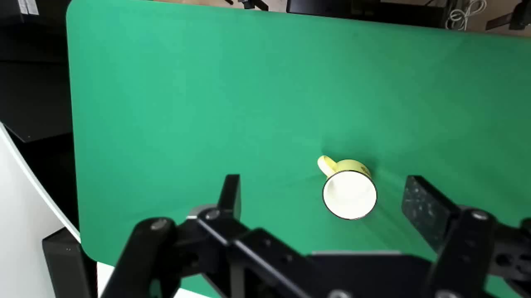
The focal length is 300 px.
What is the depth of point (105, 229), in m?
0.83
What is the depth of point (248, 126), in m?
0.64
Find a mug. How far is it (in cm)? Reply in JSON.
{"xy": [349, 188], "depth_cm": 60.3}
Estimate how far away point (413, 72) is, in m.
0.53
